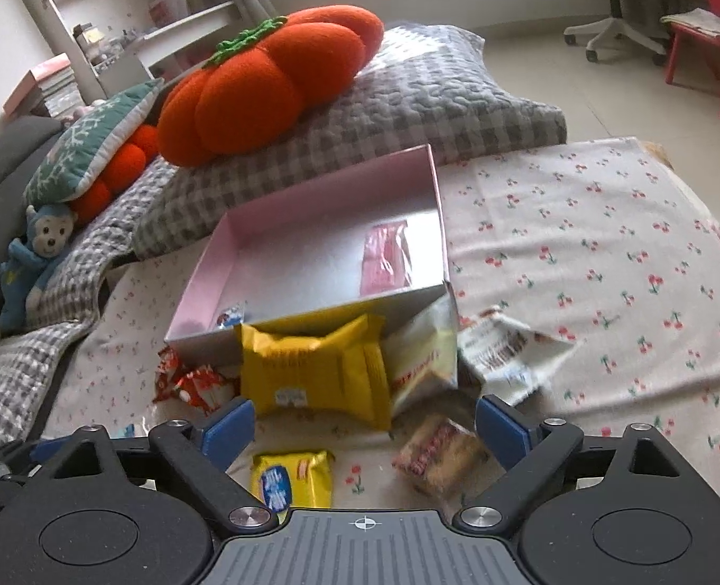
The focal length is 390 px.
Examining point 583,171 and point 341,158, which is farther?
point 341,158

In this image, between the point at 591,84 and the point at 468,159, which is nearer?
the point at 468,159

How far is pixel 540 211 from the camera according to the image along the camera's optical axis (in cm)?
32.4

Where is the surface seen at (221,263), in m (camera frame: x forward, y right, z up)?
(0.430, -0.158, 0.034)

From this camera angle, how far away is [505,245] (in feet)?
1.02

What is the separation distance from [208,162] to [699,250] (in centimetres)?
60.3

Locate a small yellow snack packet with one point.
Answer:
[294, 476]

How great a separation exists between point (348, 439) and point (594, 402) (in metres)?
0.16

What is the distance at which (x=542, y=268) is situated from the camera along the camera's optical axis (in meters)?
0.28

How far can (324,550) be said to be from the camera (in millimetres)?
49

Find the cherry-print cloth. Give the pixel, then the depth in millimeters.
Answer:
(603,259), 263 millimeters

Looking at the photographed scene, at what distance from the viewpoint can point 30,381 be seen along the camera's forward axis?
0.41 metres

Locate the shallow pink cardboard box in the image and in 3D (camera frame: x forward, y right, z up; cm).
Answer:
[334, 196], at (43.2, -2.9, 10.8)

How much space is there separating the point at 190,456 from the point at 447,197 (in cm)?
35.9

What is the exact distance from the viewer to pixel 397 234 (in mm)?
326

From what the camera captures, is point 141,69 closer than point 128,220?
No

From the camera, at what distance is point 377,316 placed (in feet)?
0.82

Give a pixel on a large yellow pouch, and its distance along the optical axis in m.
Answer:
(313, 373), 0.244 m

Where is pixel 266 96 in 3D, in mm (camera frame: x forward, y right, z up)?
(412, -110, 229)

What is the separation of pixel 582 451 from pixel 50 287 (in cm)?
82.7

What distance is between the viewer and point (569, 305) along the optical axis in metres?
0.25
